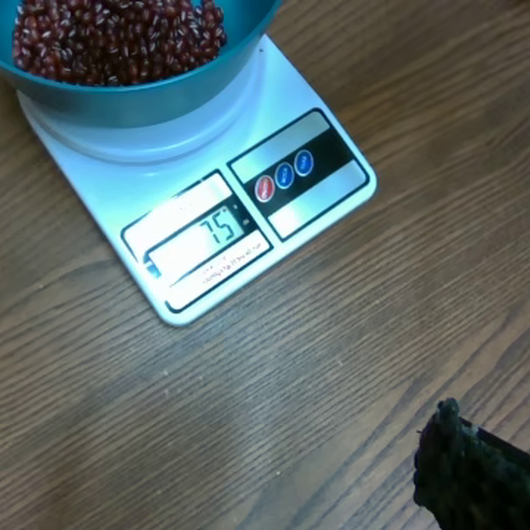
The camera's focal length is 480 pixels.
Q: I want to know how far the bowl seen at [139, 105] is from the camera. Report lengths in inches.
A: 8.4 inches.
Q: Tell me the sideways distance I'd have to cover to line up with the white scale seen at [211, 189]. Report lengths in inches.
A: Right by 0.2 inches.
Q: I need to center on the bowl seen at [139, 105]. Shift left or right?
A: Left.
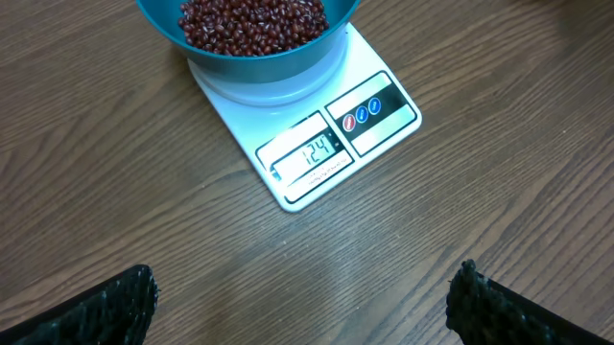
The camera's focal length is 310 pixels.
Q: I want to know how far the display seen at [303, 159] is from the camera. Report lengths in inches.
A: 10.5 inches.
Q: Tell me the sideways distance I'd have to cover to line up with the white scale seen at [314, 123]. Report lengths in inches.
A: Right by 0.2 inches.
